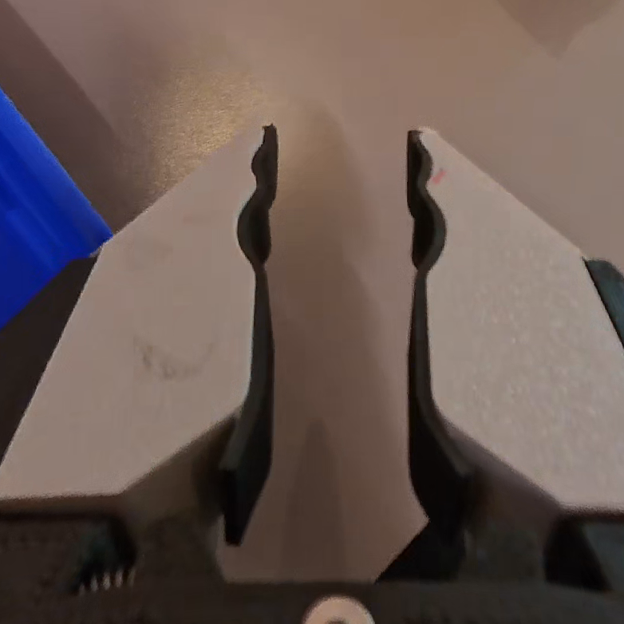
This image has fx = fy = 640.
Out of the surface at x=529, y=404 and the surface at x=378, y=407, closest to the camera is the surface at x=529, y=404.
The depth of the surface at x=17, y=101 is 23.4 centimeters.
From where the picture was taken, the surface at x=8, y=29 is about 23.8 centimeters away.
Given the surface at x=217, y=477 and the surface at x=254, y=209, the farther one from the lens is the surface at x=254, y=209.
The depth of the surface at x=347, y=298 is 24.3 centimeters.
